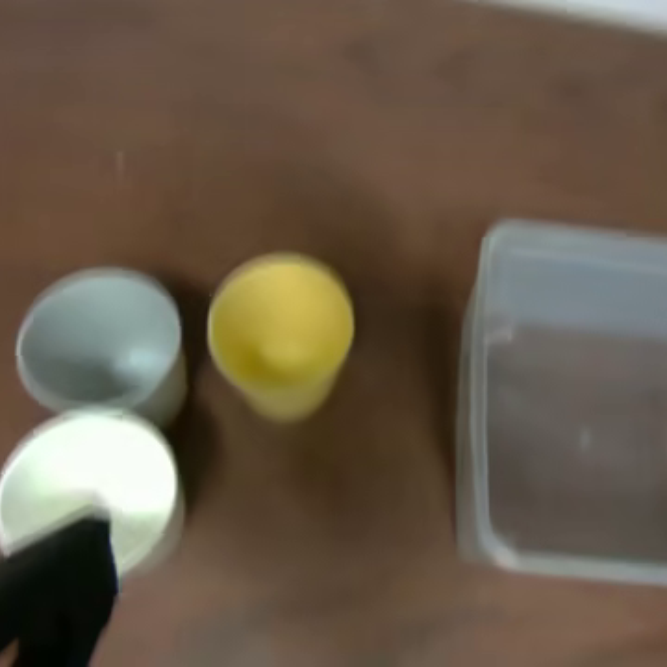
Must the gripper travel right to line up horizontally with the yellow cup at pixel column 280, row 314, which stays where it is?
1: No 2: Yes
1
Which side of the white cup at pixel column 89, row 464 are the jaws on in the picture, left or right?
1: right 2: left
1
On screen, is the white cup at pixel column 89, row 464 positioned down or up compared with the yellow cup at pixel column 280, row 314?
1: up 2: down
2
